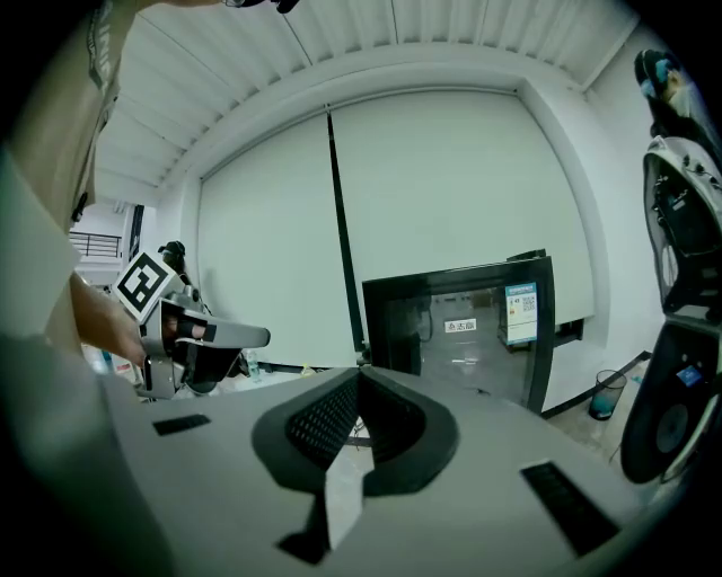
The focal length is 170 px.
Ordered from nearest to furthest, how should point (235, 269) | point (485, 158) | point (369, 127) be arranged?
point (485, 158), point (369, 127), point (235, 269)

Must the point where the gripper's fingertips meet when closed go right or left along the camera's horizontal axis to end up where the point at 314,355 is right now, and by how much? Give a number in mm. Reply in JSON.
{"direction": "left", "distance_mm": 300}

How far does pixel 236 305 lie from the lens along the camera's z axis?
1205 mm

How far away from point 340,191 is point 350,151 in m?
0.30

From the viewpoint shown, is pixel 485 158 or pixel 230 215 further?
pixel 230 215

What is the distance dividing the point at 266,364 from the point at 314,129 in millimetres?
1846

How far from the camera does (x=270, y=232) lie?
1093mm

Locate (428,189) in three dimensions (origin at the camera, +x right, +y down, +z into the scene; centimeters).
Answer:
(38.3, -54.5, 86.0)

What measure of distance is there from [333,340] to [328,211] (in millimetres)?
798

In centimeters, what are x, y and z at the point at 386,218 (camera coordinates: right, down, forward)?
(14.7, -38.8, 93.7)

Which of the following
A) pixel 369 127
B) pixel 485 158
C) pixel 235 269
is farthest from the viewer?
pixel 235 269

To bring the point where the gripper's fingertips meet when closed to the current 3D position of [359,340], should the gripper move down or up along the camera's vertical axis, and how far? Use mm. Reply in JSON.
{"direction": "down", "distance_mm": 285}

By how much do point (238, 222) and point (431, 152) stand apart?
1498 mm

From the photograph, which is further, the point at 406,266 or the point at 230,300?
the point at 230,300

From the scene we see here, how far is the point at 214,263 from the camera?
1.27 meters

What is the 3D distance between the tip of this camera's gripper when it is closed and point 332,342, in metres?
0.97

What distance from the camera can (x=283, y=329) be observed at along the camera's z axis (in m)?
1.09

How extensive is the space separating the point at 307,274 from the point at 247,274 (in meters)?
0.55

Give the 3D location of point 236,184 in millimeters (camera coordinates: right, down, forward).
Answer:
(-1108, -899, 1181)

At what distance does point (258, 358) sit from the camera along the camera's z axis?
1174mm

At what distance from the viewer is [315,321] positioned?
3.384 feet

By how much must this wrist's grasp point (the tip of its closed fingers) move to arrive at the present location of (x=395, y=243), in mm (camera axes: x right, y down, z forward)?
(201, -286, 826)

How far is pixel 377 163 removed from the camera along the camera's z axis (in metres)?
0.93

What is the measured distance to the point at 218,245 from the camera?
1247mm

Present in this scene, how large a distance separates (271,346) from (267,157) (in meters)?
1.50

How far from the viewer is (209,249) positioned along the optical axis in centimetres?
128.6
